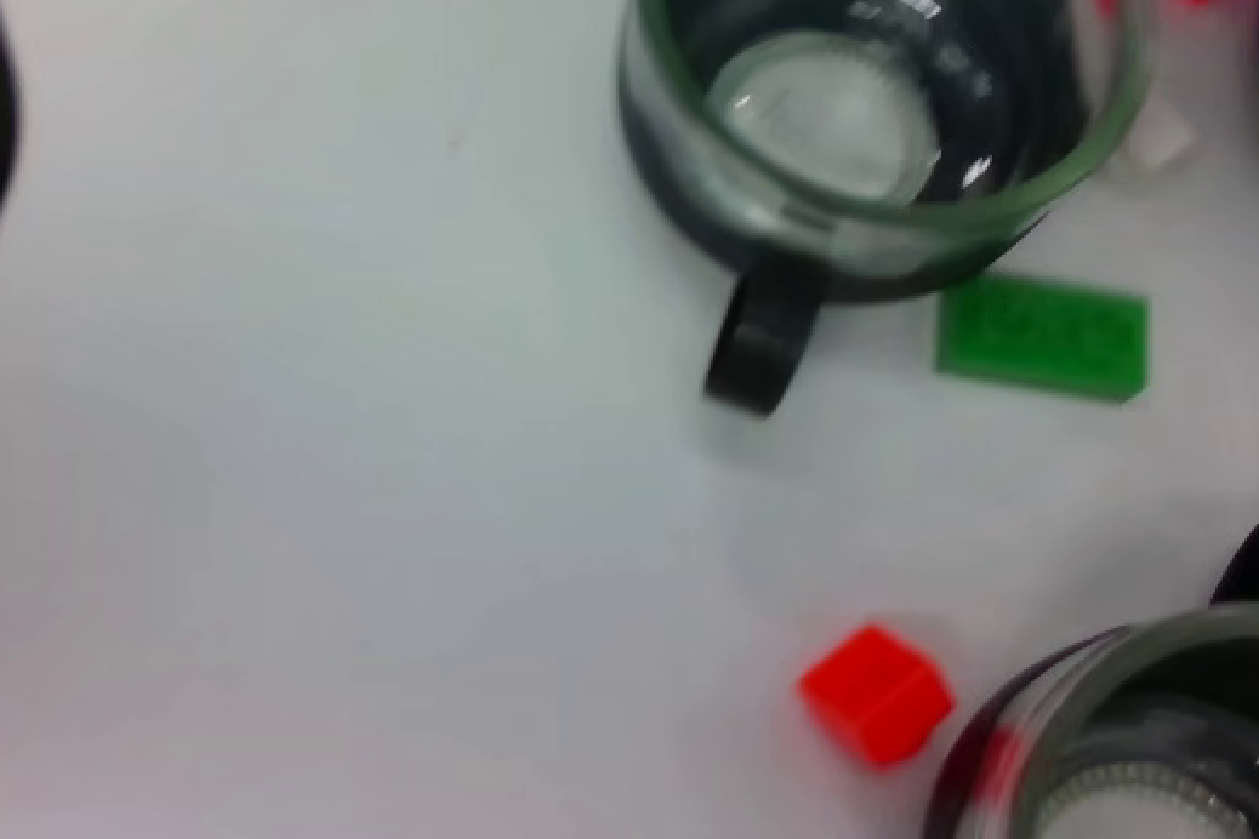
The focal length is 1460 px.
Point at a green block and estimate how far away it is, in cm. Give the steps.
Location: (1044, 338)
Edge pixels: (939, 317), (1147, 352)
Span in the image = √((1147 − 939)² + (352 − 317)²) = 211 px
Physical span ≈ 3.5 cm
Distance from the camera = focal length × physical span ÷ span in the image = 1460 × 3.5 ÷ 211 = 24.2 cm
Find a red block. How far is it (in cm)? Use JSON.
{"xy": [874, 697], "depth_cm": 22.4}
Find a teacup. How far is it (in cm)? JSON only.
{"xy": [862, 66], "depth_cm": 26.7}
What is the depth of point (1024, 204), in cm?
21.0
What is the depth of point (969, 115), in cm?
25.6
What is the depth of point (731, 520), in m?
0.241
